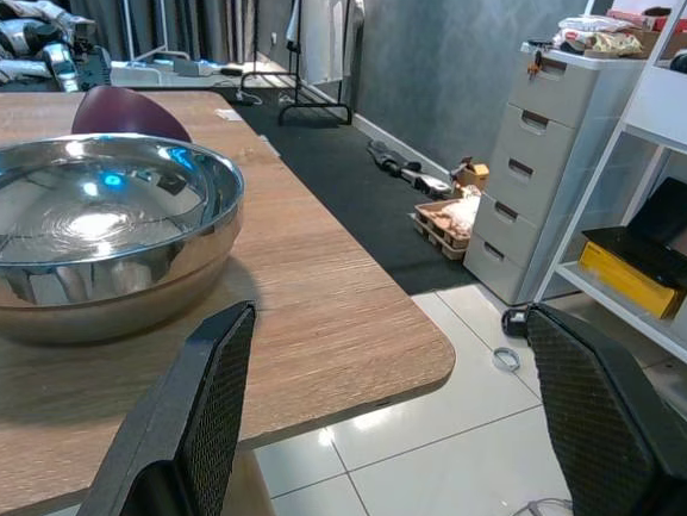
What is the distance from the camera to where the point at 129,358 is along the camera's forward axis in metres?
0.24

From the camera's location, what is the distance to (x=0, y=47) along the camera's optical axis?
1.56 metres

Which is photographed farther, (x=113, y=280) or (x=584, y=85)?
(x=584, y=85)

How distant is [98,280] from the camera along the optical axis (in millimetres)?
197

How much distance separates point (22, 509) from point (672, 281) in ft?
4.35

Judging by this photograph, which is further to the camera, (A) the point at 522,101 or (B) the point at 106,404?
(A) the point at 522,101

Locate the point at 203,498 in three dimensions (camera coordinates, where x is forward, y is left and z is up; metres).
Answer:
(0.073, 0.022, -0.037)

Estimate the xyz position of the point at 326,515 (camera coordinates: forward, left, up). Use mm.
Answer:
(881, 31, -471)

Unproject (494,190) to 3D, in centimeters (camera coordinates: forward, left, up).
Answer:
(145.7, -45.5, 20.6)

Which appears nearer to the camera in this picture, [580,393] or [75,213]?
[580,393]

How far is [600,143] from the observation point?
123.5cm

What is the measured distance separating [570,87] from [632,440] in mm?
1288

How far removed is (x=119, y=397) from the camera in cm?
21.5

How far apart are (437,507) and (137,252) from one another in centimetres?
89.7

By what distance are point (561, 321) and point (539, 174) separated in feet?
4.33

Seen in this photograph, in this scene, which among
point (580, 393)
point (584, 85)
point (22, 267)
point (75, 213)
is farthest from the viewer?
point (584, 85)

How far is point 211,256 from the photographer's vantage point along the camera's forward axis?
0.24 metres

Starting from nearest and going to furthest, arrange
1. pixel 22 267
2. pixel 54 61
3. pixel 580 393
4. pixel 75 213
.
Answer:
pixel 580 393 < pixel 22 267 < pixel 75 213 < pixel 54 61

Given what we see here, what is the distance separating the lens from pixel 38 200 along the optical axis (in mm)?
270

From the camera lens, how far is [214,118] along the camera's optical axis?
62.9 cm

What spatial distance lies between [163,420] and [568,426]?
7.0cm

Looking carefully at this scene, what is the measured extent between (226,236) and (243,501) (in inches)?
9.58

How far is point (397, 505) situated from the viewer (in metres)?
0.91
